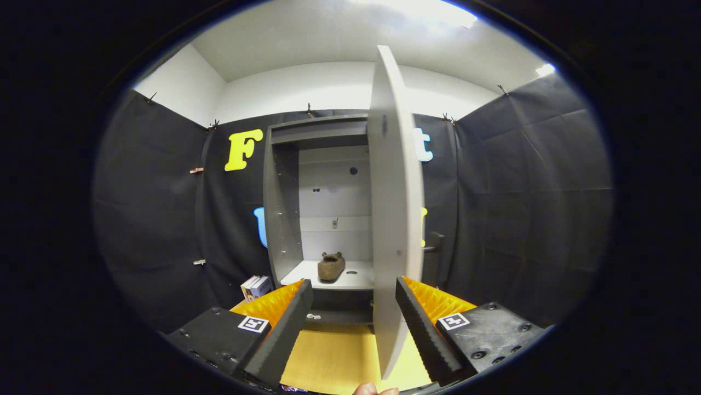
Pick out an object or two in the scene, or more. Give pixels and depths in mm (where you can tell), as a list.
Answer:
- dark handle (434, 244)
- light wooden floor (334, 356)
- tall grey shoe cabinet (284, 208): 666 mm

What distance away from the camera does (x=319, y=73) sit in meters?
1.082

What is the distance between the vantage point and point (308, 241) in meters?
0.830

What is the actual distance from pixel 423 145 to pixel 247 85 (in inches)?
63.04

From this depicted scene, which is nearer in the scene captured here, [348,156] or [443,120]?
[348,156]

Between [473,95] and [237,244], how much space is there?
2468mm

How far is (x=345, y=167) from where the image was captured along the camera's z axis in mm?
818

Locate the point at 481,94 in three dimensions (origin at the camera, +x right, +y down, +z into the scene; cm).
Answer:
(134.9, -134.2, 116.9)

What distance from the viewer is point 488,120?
74.3 cm

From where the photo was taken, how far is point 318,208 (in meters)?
0.823

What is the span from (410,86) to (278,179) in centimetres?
135.6

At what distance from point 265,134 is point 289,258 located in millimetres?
895

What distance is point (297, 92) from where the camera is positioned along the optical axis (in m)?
1.055

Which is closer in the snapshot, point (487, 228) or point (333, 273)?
point (333, 273)

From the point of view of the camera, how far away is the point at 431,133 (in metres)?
1.078

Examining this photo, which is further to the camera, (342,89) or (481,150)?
(342,89)

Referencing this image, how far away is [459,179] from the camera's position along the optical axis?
1.063 meters

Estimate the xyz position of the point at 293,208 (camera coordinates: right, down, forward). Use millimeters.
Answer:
(-269, 20, 758)
